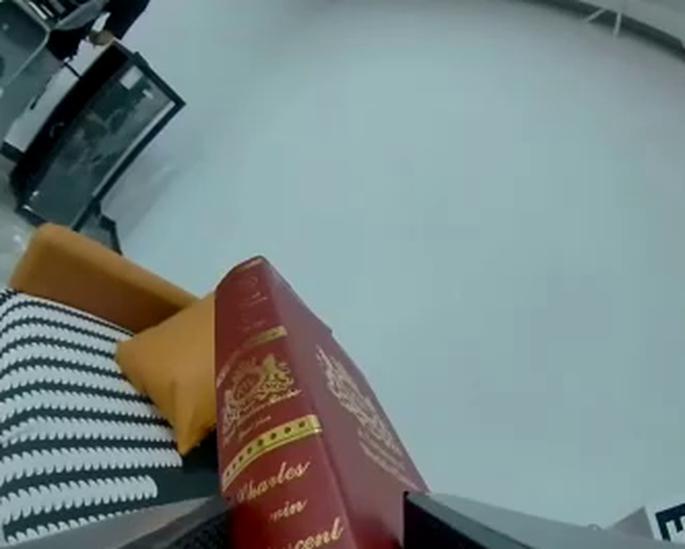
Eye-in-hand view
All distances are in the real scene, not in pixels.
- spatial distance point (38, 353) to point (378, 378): 0.720 meters.
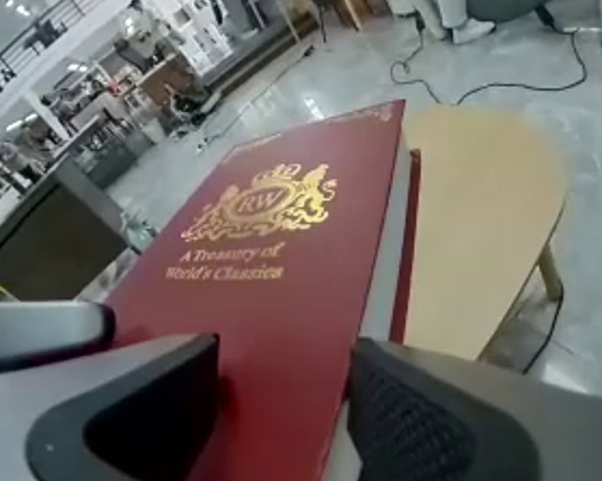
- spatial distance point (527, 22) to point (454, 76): 0.581 meters.
